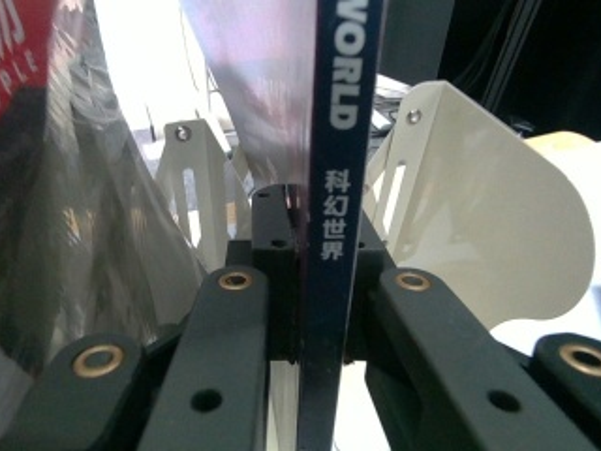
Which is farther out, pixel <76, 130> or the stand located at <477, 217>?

the stand located at <477, 217>

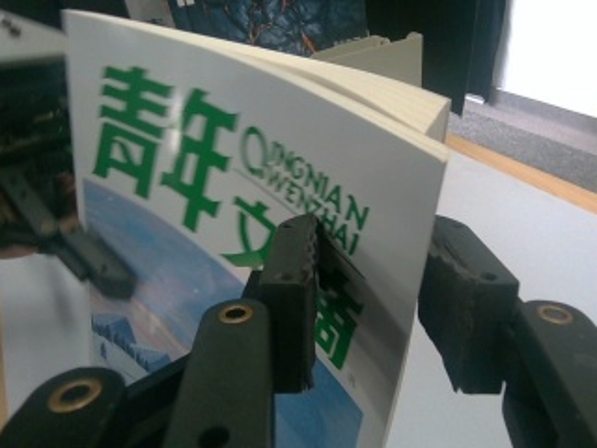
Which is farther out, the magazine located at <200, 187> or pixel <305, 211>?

the magazine located at <200, 187>

